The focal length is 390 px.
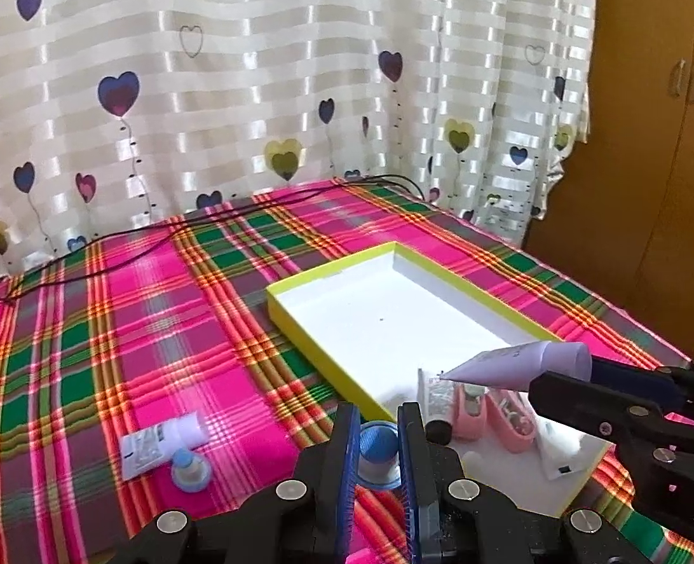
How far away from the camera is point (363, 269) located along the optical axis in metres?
0.397

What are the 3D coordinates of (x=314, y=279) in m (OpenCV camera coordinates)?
(-0.030, -0.002, 0.365)

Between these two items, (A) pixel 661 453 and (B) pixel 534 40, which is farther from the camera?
(B) pixel 534 40

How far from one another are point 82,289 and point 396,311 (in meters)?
0.374

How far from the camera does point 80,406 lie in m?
0.257

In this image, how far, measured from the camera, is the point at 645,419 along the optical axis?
0.095 m

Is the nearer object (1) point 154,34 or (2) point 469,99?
(1) point 154,34

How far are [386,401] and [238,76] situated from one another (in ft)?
1.747

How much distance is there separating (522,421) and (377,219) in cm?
36.6

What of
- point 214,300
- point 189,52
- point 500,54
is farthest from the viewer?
point 500,54

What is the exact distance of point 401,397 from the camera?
273mm

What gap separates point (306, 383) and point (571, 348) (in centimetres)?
19.7

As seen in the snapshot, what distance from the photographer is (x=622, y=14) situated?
2.134 feet

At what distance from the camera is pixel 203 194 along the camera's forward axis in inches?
23.32

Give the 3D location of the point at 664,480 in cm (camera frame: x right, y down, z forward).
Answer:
(8.1, 5.0, 6.7)

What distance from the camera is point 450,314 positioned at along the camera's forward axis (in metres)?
0.356

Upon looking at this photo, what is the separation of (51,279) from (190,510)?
0.413 m

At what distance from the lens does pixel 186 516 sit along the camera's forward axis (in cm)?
6.7

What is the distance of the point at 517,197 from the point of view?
3.138ft

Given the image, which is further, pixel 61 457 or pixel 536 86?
pixel 536 86

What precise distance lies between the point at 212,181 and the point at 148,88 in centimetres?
19.0

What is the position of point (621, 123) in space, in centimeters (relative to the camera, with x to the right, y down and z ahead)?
(70.7, -43.9, 78.8)

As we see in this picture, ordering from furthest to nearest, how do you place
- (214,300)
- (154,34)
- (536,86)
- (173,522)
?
1. (536,86)
2. (154,34)
3. (214,300)
4. (173,522)
